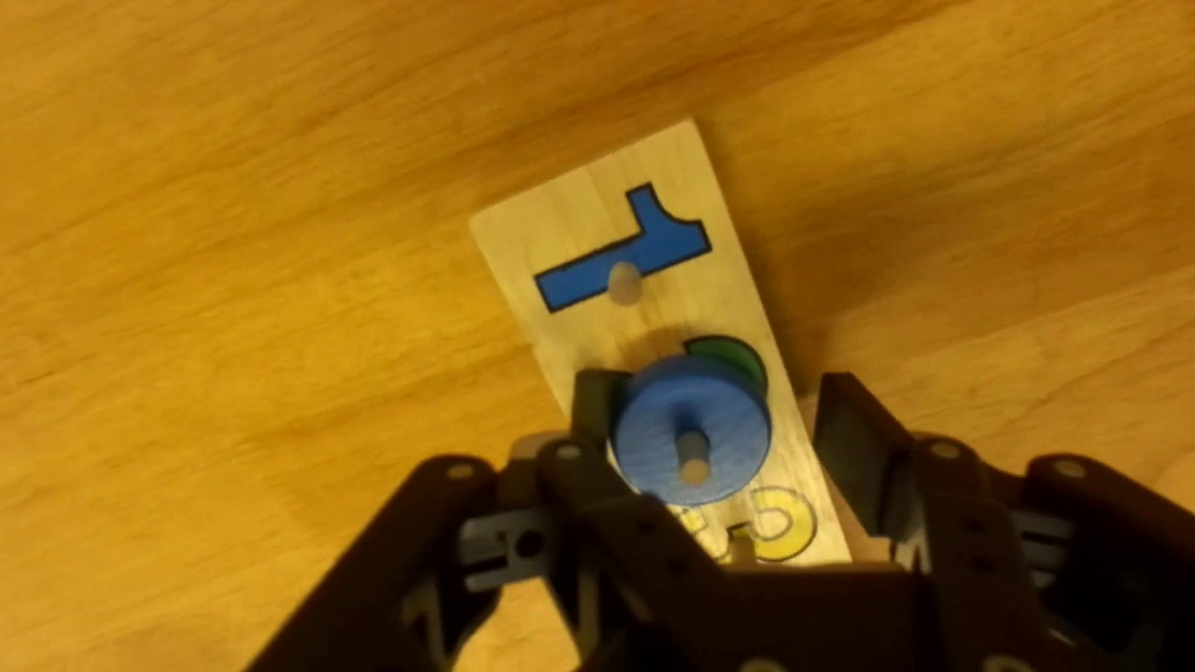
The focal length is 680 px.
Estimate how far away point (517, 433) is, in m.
0.188
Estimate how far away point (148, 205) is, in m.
0.166
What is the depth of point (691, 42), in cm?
14.7
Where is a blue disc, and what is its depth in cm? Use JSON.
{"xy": [691, 393], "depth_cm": 15.3}
